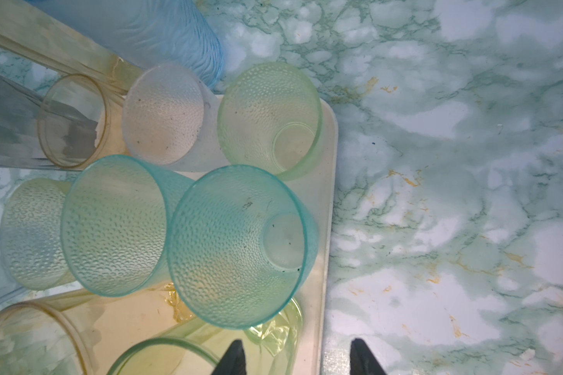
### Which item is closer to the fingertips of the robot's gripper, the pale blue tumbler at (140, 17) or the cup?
cup

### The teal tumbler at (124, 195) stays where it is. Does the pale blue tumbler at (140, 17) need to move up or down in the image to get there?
down

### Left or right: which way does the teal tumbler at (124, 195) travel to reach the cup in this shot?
right

